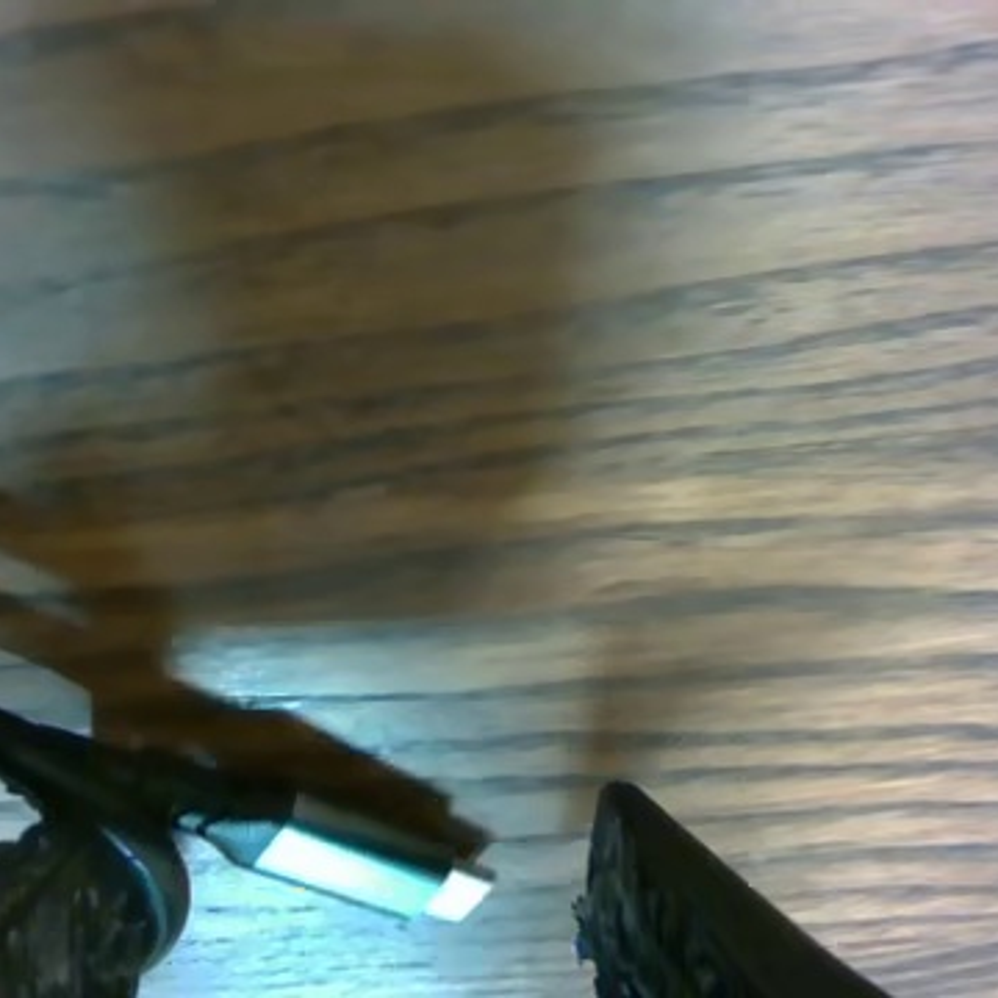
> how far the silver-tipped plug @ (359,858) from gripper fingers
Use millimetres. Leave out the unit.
5
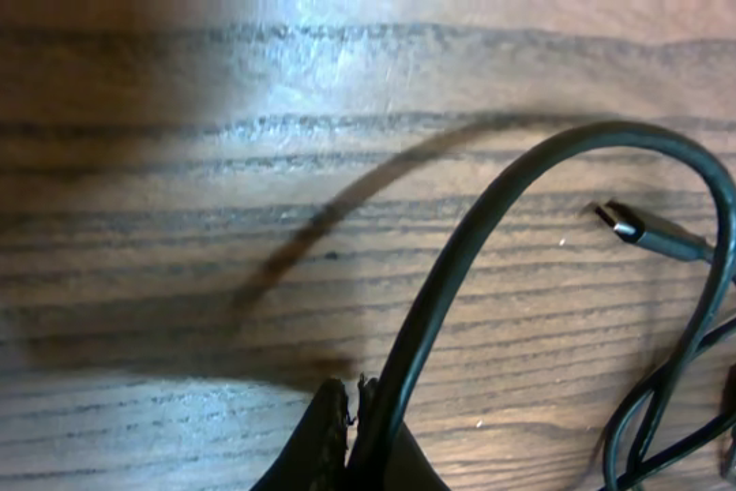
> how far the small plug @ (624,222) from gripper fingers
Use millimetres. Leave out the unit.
82
